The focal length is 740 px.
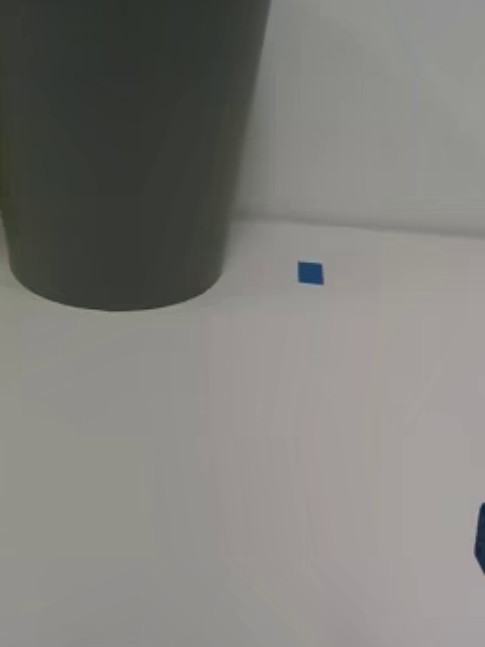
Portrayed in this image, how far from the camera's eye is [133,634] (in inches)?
10.77

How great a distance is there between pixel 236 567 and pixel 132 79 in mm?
265

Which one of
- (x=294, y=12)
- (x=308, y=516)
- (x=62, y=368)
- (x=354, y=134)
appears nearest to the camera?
(x=308, y=516)

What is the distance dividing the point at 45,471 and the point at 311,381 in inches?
6.60

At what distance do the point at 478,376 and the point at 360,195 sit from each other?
252 mm

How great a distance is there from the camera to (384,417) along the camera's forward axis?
414 millimetres

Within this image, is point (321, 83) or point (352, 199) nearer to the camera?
point (321, 83)

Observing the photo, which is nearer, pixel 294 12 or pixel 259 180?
pixel 294 12

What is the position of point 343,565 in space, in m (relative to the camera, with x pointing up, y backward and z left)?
(-0.103, -0.314, -0.043)

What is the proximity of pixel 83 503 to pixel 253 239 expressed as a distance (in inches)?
13.45

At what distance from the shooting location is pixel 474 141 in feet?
2.088

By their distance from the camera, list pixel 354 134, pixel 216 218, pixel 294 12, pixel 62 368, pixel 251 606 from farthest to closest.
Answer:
pixel 354 134
pixel 294 12
pixel 216 218
pixel 62 368
pixel 251 606

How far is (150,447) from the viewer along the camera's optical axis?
0.373 meters

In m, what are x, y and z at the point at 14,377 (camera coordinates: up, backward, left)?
(-0.031, -0.414, 0.129)

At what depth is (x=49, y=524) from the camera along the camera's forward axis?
31.8 centimetres

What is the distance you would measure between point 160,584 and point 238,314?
240mm

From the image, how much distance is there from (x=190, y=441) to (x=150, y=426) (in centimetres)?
2.4

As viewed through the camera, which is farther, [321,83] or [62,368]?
[321,83]

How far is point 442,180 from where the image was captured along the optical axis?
0.656 meters

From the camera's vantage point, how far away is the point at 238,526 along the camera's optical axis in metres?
0.330

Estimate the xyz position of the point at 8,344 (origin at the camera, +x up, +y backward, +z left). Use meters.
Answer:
(-0.012, -0.446, 0.143)

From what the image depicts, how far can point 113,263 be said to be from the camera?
0.476 metres

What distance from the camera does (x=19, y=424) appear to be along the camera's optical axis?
37.8 cm
